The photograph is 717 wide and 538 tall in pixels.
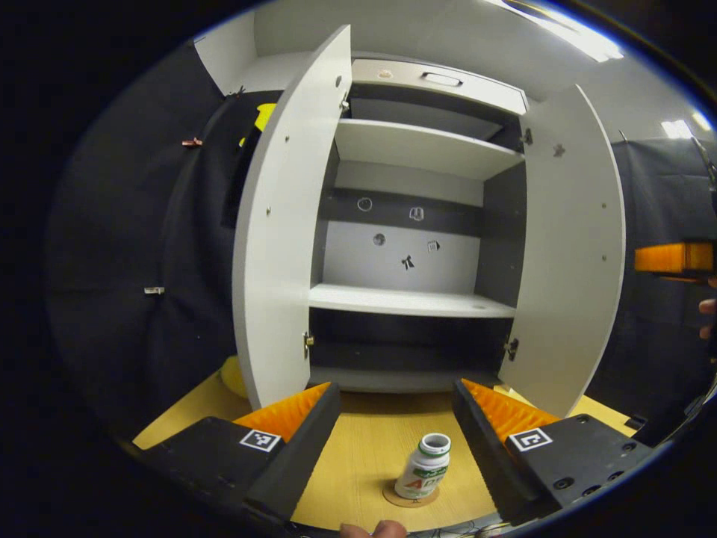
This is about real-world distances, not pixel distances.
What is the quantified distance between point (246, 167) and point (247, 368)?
0.964m

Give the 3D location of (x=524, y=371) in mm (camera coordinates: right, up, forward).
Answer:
(348, -256, 378)

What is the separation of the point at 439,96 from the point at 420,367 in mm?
819

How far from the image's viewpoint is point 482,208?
2.329 feet

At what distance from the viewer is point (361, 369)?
0.536 meters

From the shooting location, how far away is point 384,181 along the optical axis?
2.360 feet

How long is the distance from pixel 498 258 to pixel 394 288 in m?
0.336

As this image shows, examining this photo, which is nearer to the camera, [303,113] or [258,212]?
[258,212]

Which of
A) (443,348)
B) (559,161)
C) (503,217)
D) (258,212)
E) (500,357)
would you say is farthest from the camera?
(443,348)

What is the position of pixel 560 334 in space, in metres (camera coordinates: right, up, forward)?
(0.360, -0.138, 0.303)

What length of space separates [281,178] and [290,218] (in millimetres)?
71

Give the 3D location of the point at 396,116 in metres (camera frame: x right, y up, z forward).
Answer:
(0.097, 0.550, 0.610)

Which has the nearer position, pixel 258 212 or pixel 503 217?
pixel 258 212

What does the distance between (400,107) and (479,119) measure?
24.1 cm

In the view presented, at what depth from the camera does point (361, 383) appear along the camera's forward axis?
47.0 cm

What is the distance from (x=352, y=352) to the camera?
2.081 ft

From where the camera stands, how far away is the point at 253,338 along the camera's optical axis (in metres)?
0.222

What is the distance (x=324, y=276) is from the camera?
750 mm

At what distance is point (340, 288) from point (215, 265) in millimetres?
636

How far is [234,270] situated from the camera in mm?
205

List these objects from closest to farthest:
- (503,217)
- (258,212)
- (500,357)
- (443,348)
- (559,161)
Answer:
(258,212)
(559,161)
(500,357)
(503,217)
(443,348)

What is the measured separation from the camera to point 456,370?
1.762 ft

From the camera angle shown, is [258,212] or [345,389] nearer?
[258,212]
